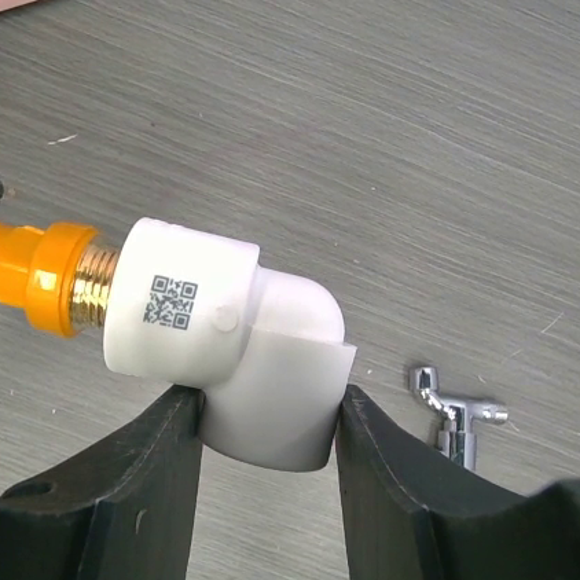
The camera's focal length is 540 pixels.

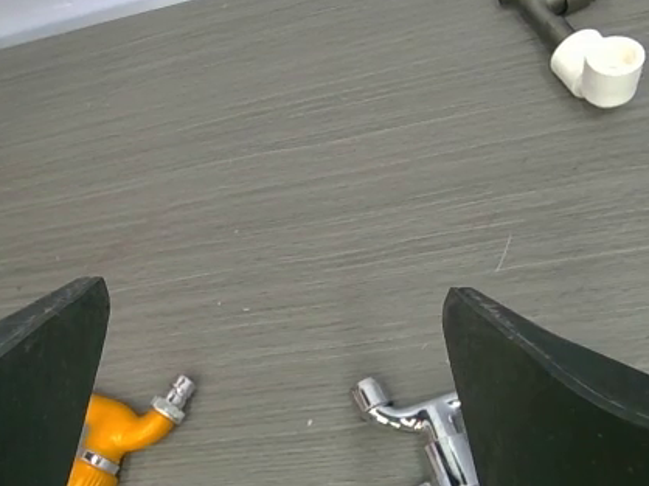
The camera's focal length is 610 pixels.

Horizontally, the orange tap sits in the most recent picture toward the left.
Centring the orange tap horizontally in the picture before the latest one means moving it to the right.
